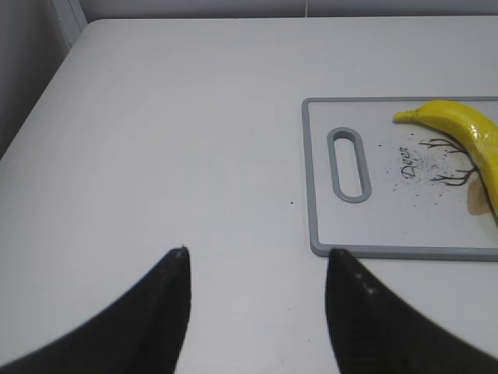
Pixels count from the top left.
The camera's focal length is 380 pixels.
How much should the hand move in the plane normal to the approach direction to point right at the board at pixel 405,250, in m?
Right by 0.142 m, then down by 0.121 m.
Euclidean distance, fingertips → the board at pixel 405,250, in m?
Roughly 0.284 m.
